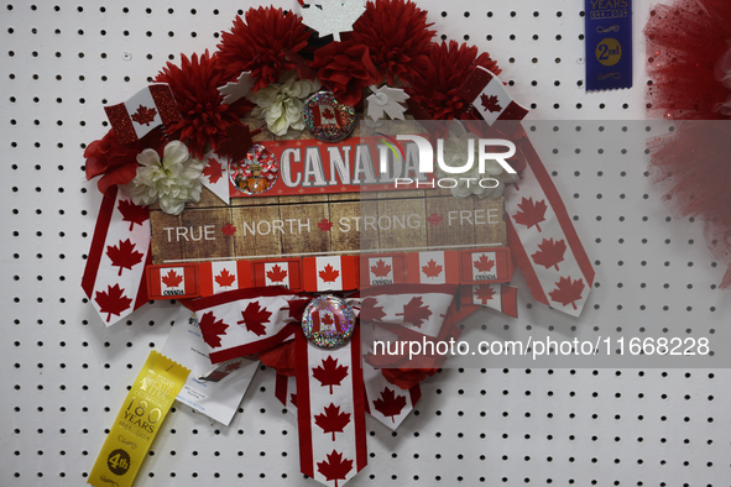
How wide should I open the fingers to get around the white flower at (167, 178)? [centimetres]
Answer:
Around 8.6 cm, I'd say.
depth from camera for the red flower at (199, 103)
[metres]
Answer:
Looks like 0.527 m.
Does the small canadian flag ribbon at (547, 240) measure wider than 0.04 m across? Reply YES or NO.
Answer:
YES
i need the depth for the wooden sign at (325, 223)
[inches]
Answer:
21.8 in from the camera.
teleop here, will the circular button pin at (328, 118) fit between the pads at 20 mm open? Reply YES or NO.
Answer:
NO
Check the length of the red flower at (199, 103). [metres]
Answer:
Probably 0.105 m.
